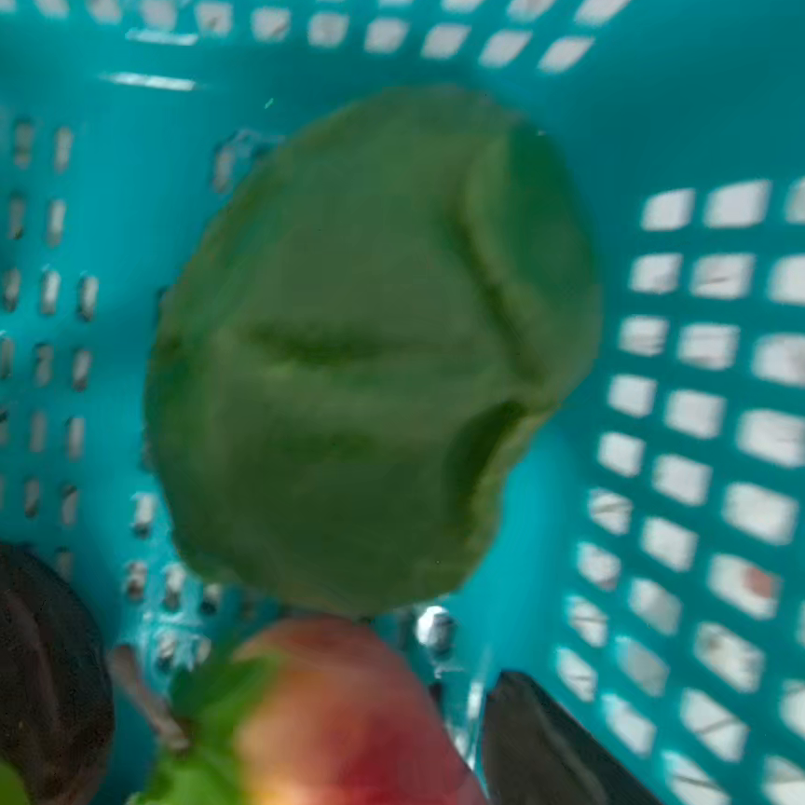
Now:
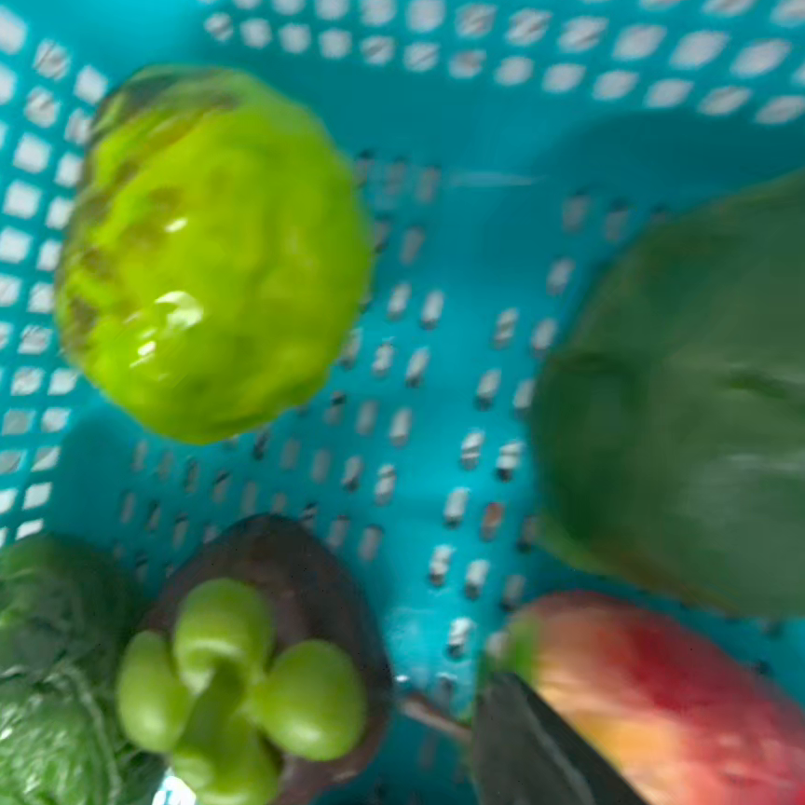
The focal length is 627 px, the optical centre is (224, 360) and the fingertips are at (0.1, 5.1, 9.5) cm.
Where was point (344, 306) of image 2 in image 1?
out of view
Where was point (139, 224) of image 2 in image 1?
out of view
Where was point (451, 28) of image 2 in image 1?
out of view
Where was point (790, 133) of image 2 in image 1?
[406, 61]
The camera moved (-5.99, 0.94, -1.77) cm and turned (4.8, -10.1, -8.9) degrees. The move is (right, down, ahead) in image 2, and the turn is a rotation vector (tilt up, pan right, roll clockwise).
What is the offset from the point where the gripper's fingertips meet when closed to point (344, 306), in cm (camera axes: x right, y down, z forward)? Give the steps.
In image 1: out of view, so can't triangulate
Estimated depth ≈ 12.6 cm
Right of the camera = (x - centre x) × depth / focal length = (344 - 224) × 12.6 / 627 = 2.4 cm
Down from the camera = (y - centre y) × depth / focal length = (306 - 360) × 12.6 / 627 = -1.1 cm
Offset = (right, down, depth) - fingertips = (2.4, -1.1, 12.6) - (0.1, 5.1, 9.5) = (2.3, -6.2, 3.1) cm
Between the fingers? no
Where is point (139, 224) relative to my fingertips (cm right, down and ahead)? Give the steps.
In image 1: out of view, so can't triangulate
Estimated depth ≈ 11.5 cm
Right of the camera ≈ -1.6 cm
Down from the camera ≈ -2.3 cm
Offset = (right, down, depth) - fingertips = (-1.6, -2.3, 11.5) - (0.1, 5.1, 9.5) = (-1.7, -7.4, 2.0) cm
Between the fingers? no
